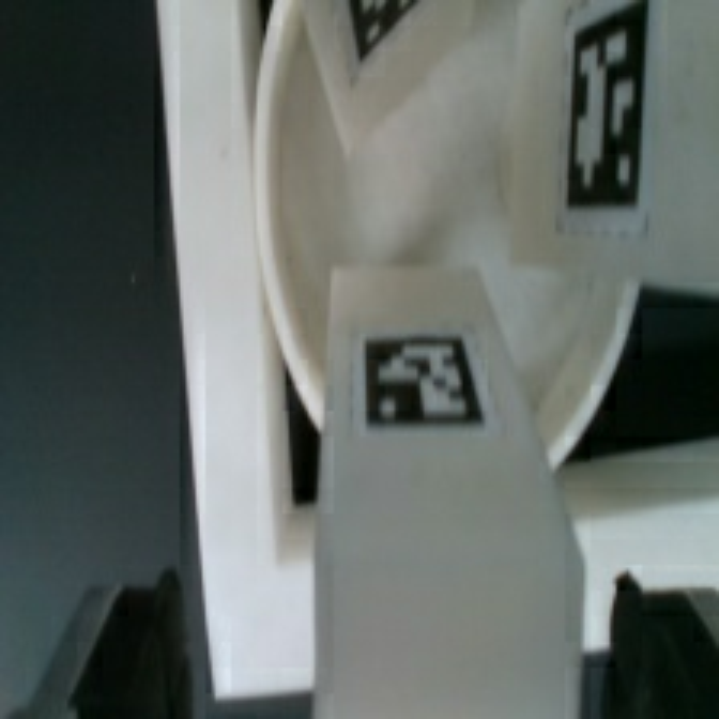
Kindly provide the distance between point x=653, y=142 and point x=216, y=248.
a) 2.8 centimeters
b) 1.5 centimeters
c) 5.3 centimeters
d) 9.8 centimeters
d
Roughly how far is point x=200, y=666 from point x=258, y=595 in the actual scene?
a) 2.3 centimeters
b) 10.0 centimeters
c) 1.1 centimeters
d) 4.8 centimeters
d
Compute the depth of point x=216, y=248 in camera coordinates.
a) 3.4 centimeters
b) 6.7 centimeters
c) 13.1 centimeters
d) 1.8 centimeters
c
depth of point x=258, y=595
a) 9.4 centimeters
b) 6.4 centimeters
c) 20.3 centimeters
d) 13.8 centimeters
d
Tell me the distance from the viewpoint to point x=142, y=441.
a) 28.4 centimeters
b) 16.6 centimeters
b
checking depth order, point x=653, y=142 or point x=389, y=190 nearer the camera?
a) point x=653, y=142
b) point x=389, y=190
a
